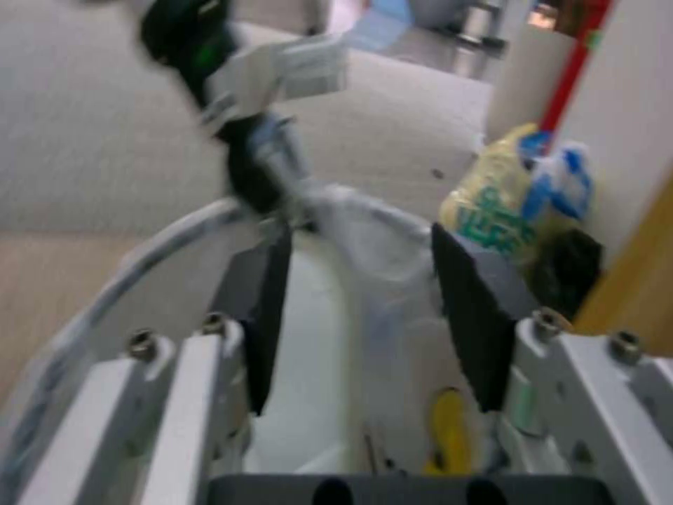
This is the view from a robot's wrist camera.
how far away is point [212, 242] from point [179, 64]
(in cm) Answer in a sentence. The estimated distance from point [212, 242] to point [179, 64] is 8cm.
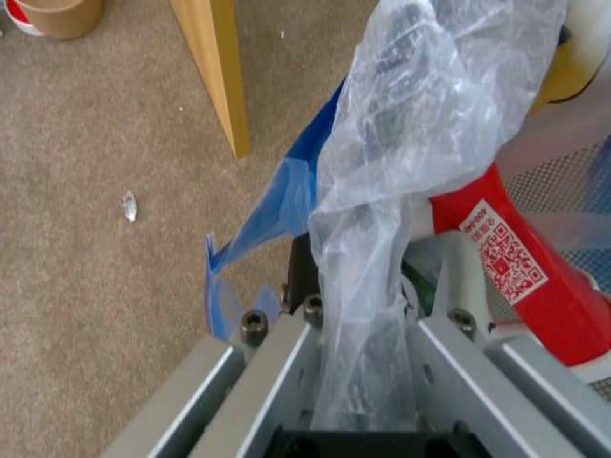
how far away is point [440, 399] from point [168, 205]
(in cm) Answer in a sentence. The estimated distance from point [440, 399] to point [168, 205] is 47cm.
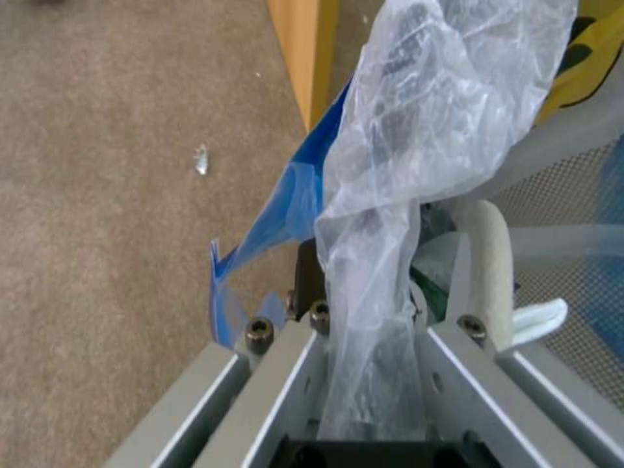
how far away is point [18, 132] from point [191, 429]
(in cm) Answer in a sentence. The estimated distance from point [18, 132] to point [191, 429] is 63cm.
